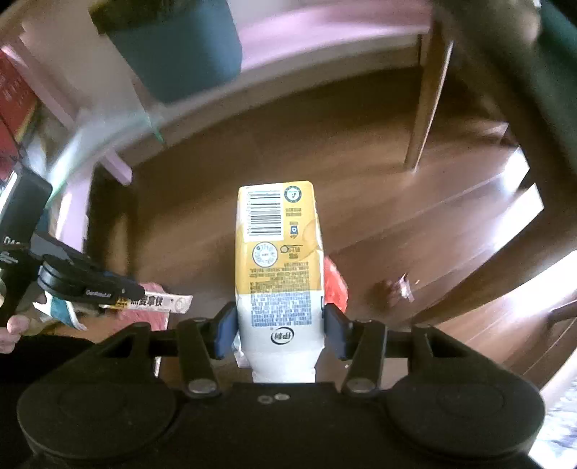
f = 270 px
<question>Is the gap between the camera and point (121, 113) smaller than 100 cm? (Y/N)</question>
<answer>Y</answer>
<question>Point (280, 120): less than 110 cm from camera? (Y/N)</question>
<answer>Y</answer>
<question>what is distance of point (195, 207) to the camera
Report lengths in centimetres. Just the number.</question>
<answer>64.9</answer>
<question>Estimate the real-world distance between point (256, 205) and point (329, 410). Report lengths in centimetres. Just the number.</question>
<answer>9.8</answer>
